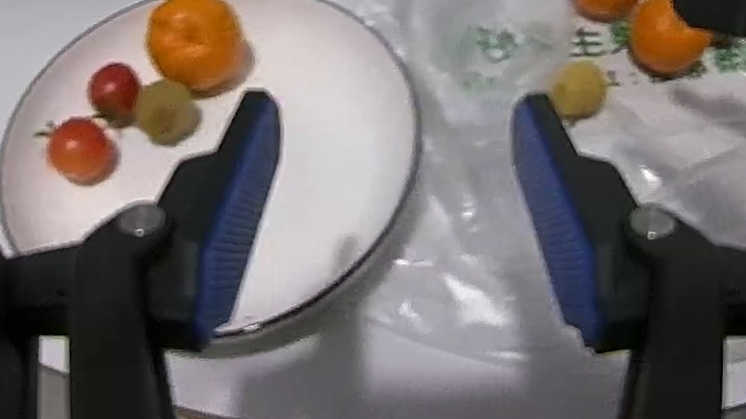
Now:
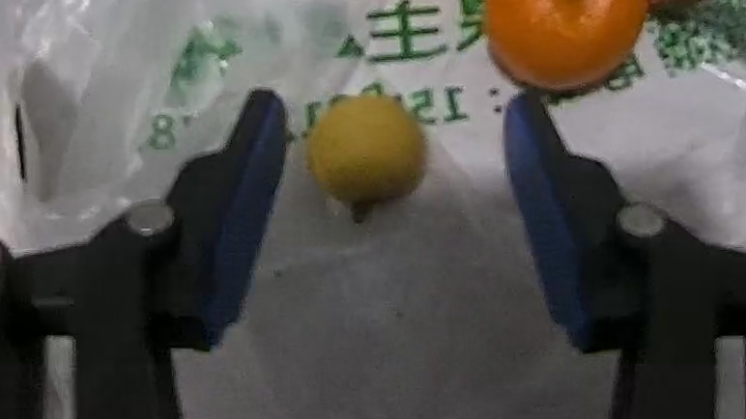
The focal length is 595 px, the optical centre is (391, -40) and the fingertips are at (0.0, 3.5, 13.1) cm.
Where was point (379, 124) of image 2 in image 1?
[589, 73]
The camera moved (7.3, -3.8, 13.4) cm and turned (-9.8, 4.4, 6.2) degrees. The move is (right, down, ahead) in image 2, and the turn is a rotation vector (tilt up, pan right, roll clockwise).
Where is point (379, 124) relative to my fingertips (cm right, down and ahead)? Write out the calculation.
In image 1: (589, 73)
Lens distortion: small
Corrected for the turn = (589, 73) rotated by (9.8, -4.4, -6.2) degrees = (542, -50)
Shift in y = -50 - 124 = -174 px
Pixels from centre = -50 - (-40) = -10 px
Depth = (focal length * move down - pixels from centre * move ahead) / shift = (595 * (-3.8) - (-10) * 13.4) / (-174) = (-2261 - (-134)) / (-174) = -2127 / (-174) = 12.2 cm
Right of the camera = (x - centre x) * depth / focal length = (379 - 391) * 12.2 / 595 = -0.2 cm
Down from the camera = (y - centre y) * depth / focal length = (124 - (-40)) * 12.2 / 595 = 3.4 cm
From the fingertips = (right, down, depth) - fingertips = (-0.2, 3.4, 12.2) - (0.0, 3.5, 13.1) = (-0.2, -0.1, -0.9) cm
Would closing now pinch that exact spot? yes
